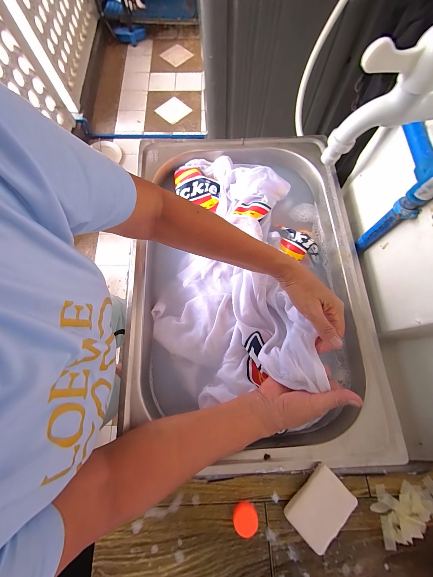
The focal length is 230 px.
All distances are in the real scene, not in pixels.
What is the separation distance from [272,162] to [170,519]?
2.090ft

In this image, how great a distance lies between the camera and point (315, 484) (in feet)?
0.962

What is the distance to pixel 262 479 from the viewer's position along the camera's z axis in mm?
310

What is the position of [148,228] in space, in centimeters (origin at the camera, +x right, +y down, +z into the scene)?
(-9.2, -8.1, 30.8)

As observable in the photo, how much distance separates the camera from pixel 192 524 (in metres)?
0.296

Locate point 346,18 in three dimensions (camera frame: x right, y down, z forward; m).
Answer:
(0.336, -0.695, 0.592)

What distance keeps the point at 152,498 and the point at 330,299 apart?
32.2 centimetres

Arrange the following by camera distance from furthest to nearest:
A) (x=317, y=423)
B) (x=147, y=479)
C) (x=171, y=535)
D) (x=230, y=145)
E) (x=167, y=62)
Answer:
(x=167, y=62)
(x=230, y=145)
(x=317, y=423)
(x=171, y=535)
(x=147, y=479)

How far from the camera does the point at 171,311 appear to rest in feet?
1.409

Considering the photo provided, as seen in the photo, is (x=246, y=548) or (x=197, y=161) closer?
(x=246, y=548)

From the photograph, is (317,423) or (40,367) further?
(317,423)

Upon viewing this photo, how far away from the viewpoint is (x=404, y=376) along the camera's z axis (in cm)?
43.3

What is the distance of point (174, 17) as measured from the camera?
1697 mm

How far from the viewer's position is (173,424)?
1.016 ft

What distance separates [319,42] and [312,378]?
2.806 ft

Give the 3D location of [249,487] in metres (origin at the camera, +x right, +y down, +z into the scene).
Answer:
(0.044, 0.267, 0.307)

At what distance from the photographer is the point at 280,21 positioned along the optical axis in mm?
590

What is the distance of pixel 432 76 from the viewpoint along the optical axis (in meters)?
0.160

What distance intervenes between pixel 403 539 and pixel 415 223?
0.404m

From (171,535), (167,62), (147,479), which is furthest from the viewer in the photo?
(167,62)

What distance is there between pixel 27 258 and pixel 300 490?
0.395 m

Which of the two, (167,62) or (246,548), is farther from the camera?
(167,62)
